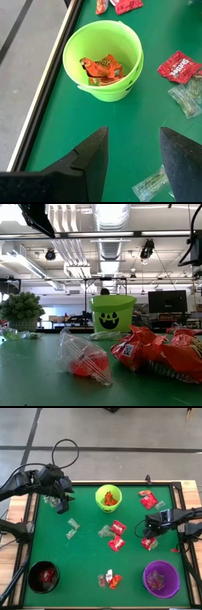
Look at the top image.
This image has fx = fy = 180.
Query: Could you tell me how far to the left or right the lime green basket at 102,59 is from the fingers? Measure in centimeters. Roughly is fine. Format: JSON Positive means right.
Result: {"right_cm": -5}
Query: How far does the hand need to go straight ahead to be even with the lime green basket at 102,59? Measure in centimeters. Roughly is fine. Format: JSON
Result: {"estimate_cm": 33}
